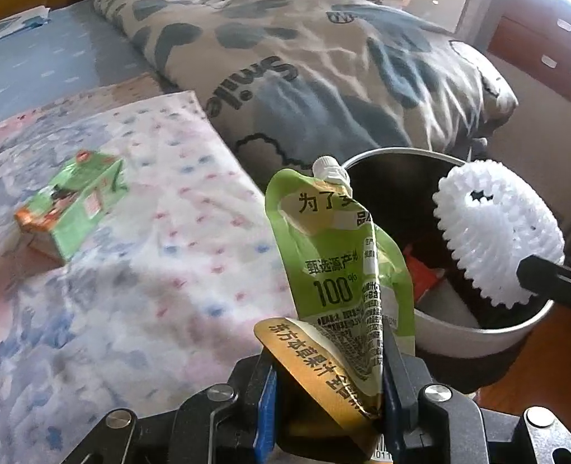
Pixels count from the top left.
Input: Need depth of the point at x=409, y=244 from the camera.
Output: 0.342 m
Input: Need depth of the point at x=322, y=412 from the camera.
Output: 0.090 m
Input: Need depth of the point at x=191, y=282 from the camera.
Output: 0.203 m
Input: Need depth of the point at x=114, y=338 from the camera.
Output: 0.171 m
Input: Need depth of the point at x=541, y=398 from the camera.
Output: 0.733 m
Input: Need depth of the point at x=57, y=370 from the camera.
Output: 0.151 m
